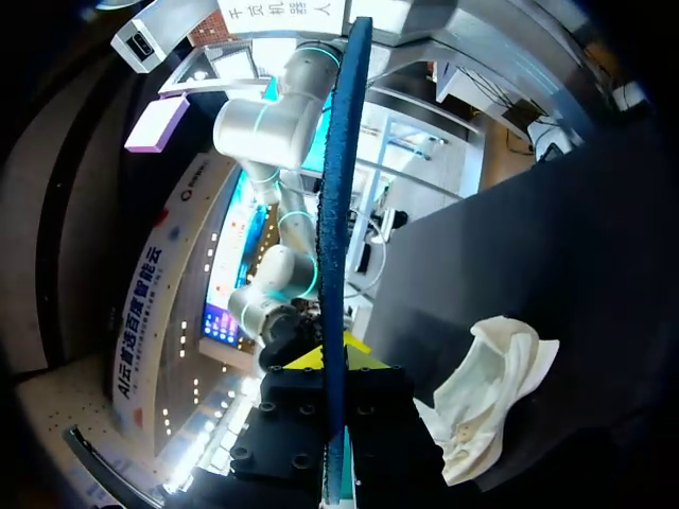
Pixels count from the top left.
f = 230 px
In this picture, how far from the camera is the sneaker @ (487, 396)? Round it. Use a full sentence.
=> The sneaker @ (487, 396) sits 17 cm from the camera.
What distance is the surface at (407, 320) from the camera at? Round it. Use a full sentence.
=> The distance between the lens and the surface at (407, 320) is 64 cm.
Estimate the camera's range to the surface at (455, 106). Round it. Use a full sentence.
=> From where the picture was taken, the surface at (455, 106) is about 146 cm away.
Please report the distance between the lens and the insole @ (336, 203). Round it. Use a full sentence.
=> The estimated depth of the insole @ (336, 203) from the camera is 6 cm.
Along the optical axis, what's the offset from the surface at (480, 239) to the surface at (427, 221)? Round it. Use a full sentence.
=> The surface at (427, 221) is farther from the camera than the surface at (480, 239) by 31 cm.
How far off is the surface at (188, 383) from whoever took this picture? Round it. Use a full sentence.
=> Relative to the camera, the surface at (188, 383) sits at a depth of 500 cm.
